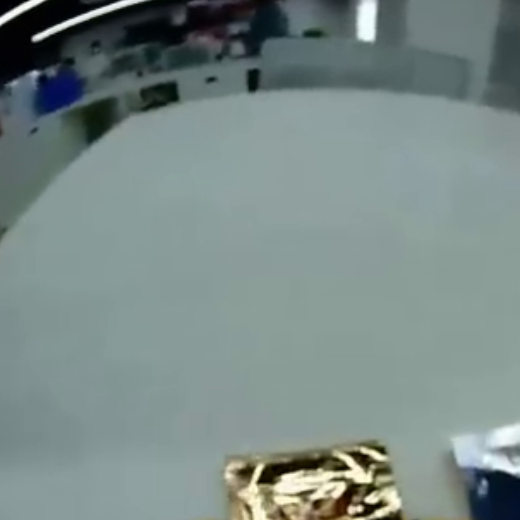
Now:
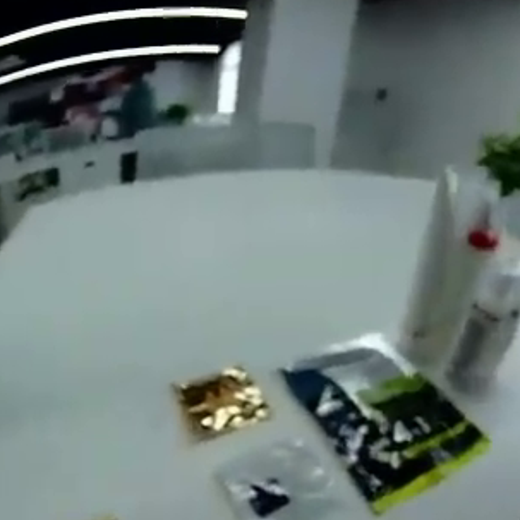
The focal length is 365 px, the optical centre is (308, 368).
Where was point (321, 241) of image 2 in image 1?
[509, 188]
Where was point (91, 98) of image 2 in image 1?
[216, 21]
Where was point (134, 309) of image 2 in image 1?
[202, 264]
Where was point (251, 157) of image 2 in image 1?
[399, 78]
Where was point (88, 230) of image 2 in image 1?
[179, 141]
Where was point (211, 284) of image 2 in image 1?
[344, 230]
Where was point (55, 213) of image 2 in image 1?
[149, 123]
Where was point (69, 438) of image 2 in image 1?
out of view
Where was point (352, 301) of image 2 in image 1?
out of view
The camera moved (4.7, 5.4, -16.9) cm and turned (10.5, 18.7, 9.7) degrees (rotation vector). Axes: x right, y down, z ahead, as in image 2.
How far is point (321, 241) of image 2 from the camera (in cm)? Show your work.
In image 1: (509, 188)
Lens distortion: too large to triangulate
Depth by eye ~ 55.4 cm
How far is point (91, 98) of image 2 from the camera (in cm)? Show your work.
In image 1: (216, 21)
Lens distortion: too large to triangulate
Depth by eye ~ 276.5 cm
